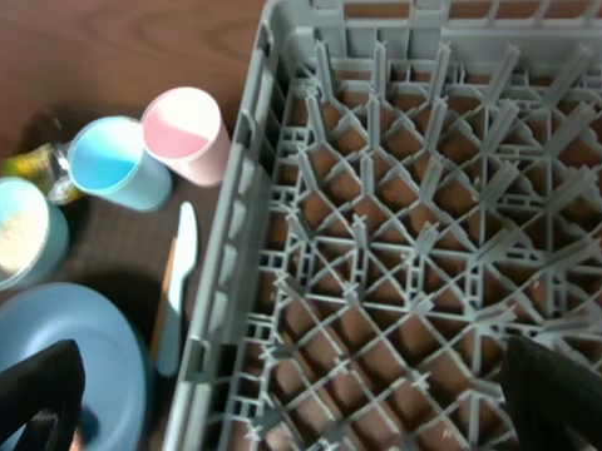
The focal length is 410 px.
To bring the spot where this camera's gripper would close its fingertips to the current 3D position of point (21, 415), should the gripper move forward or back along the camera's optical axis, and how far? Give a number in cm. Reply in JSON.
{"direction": "back", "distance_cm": 2.6}

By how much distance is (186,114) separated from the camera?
38.0cm

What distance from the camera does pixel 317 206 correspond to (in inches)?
15.89

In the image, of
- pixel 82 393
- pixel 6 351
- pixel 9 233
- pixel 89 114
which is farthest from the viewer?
pixel 89 114

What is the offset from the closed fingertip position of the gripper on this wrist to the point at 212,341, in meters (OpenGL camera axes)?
(-0.067, -0.056, -0.221)

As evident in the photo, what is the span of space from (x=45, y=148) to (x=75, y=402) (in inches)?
18.67

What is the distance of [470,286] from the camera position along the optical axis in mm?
355

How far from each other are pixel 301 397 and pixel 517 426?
29.2 cm

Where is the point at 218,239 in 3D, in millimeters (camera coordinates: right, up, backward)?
(-63, -11, -313)

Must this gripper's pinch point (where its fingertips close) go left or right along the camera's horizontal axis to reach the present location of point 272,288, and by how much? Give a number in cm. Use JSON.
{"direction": "left", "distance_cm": 2.5}

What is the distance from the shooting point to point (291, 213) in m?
0.371

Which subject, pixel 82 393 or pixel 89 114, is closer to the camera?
pixel 82 393

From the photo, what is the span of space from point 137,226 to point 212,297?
0.181 metres

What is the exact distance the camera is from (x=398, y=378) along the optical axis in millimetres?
350

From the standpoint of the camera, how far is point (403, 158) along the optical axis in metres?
0.406

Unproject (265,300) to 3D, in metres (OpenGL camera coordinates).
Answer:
(-0.034, -0.070, -0.386)

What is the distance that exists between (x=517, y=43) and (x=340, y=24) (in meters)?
0.165

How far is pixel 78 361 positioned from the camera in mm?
87

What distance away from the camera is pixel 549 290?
1.112 ft

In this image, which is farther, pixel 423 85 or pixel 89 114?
pixel 89 114

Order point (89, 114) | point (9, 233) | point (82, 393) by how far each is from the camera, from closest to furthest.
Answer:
1. point (82, 393)
2. point (9, 233)
3. point (89, 114)

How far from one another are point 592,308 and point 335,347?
20.9cm

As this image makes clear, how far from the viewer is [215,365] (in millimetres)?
326

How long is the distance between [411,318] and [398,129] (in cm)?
18.7

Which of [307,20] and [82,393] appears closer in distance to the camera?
[82,393]

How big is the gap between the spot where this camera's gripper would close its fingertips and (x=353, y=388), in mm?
285

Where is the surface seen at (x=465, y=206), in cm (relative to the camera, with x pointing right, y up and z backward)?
(15.4, 1.8, -38.2)
